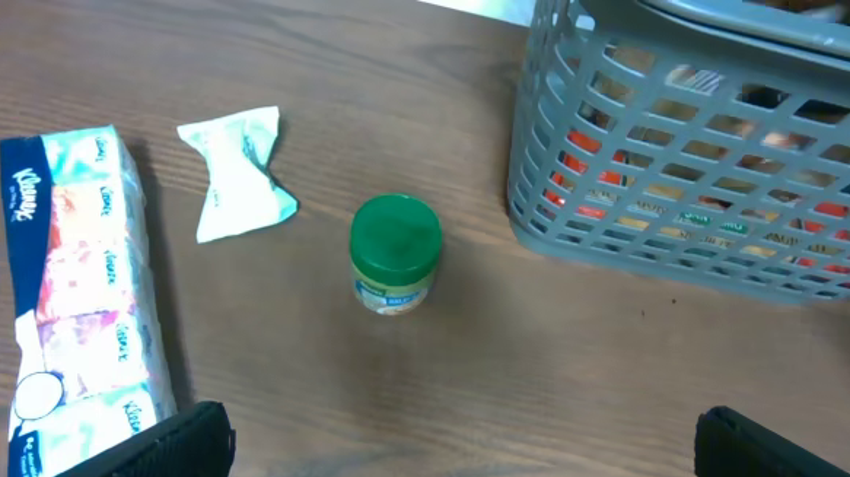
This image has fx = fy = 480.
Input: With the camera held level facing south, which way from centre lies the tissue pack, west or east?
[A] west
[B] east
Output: B
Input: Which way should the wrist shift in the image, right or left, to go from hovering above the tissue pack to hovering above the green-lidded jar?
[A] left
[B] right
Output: B
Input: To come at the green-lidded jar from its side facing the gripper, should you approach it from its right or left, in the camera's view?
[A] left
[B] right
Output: B
